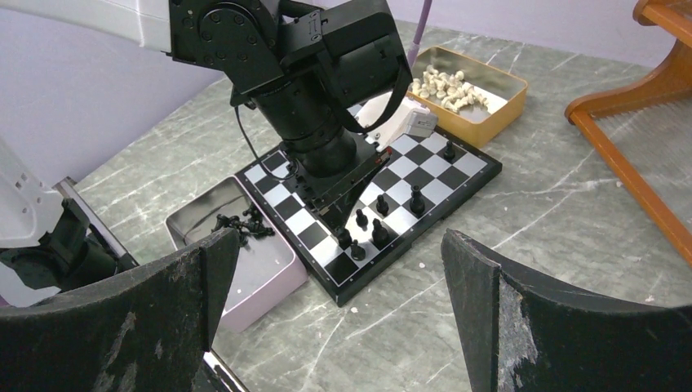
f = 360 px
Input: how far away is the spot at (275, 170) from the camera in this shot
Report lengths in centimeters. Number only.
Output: 55
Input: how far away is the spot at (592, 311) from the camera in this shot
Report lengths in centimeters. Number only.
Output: 6
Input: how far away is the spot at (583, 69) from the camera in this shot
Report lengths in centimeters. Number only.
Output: 57
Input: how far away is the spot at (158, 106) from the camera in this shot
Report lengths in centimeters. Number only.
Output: 74
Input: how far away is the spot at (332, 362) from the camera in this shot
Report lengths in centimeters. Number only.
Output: 37
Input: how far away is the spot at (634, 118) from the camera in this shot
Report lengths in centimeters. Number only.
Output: 49
